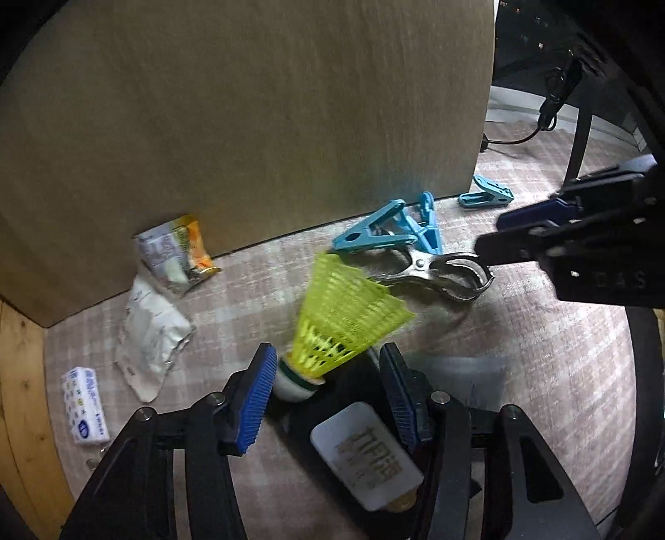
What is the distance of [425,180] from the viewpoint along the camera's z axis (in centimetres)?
15.5

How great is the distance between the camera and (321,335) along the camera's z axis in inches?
4.73

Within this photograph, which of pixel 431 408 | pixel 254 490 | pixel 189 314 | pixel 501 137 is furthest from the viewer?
pixel 501 137

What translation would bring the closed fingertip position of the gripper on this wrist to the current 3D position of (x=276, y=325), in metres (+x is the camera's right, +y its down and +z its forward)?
(-0.032, -0.007, 0.024)

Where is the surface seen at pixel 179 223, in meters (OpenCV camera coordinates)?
(-0.092, -0.035, 0.137)

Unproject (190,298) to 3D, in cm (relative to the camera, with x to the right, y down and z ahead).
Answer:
(-10.0, 1.3, 16.6)

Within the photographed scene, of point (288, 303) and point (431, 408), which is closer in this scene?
point (431, 408)

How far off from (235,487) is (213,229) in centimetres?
17.3

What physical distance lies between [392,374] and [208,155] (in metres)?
0.133

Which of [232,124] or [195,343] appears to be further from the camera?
[195,343]

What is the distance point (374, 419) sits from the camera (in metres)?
0.117

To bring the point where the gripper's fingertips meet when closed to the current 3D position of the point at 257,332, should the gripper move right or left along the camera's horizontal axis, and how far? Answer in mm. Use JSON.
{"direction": "left", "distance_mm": 44}

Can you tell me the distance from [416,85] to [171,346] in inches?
8.32

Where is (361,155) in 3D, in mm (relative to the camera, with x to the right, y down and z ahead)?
(18, -71, 132)

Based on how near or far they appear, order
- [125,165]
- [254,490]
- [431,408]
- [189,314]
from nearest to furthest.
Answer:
[431,408], [125,165], [254,490], [189,314]

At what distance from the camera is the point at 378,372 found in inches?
4.99

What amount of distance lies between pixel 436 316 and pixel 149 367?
0.642 feet

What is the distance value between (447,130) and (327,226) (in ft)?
0.339

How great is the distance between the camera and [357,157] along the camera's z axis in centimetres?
13.3

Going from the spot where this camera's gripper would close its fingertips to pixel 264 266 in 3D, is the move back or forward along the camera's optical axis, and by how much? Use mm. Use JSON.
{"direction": "forward", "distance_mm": 38}

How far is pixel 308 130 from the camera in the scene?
0.371 ft

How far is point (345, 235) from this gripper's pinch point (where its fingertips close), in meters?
0.068

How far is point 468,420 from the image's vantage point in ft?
0.201

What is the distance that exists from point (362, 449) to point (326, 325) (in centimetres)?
6.9

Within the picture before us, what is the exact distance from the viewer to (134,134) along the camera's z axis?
82 millimetres

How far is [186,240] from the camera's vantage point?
0.144 meters

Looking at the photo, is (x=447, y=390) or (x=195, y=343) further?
(x=195, y=343)
